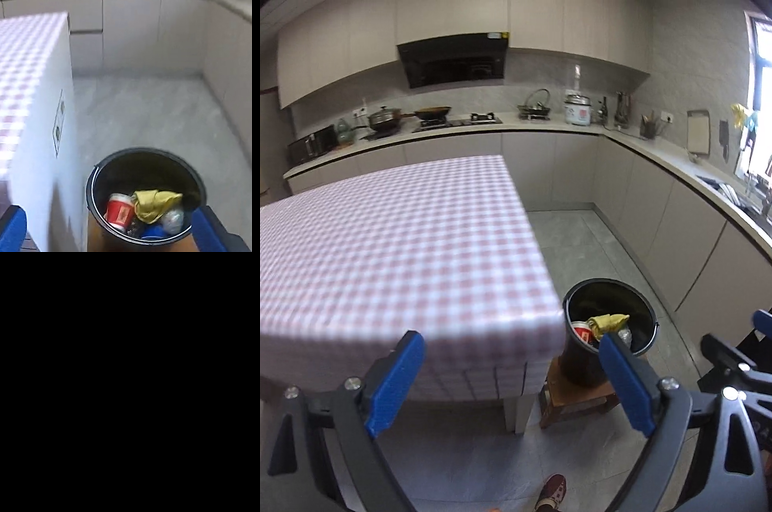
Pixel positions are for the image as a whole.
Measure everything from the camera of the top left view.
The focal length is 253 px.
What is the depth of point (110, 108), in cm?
183.5
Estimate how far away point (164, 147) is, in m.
1.539
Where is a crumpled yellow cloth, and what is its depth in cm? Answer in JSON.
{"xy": [153, 201], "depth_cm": 56.2}
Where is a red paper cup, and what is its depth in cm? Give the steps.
Location: (120, 210)
Edges: (106, 209), (133, 215)
Size in pixels = sqrt((133 - 106)^2 + (215 - 209)^2) = 28 px
Actual size: about 6.6 cm
Distance from the camera = focal length * actual size / size in pixels = 253 * 6.6 / 28 = 59.6 cm
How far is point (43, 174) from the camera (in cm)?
45.6
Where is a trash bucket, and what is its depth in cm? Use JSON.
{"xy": [106, 174], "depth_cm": 56.2}
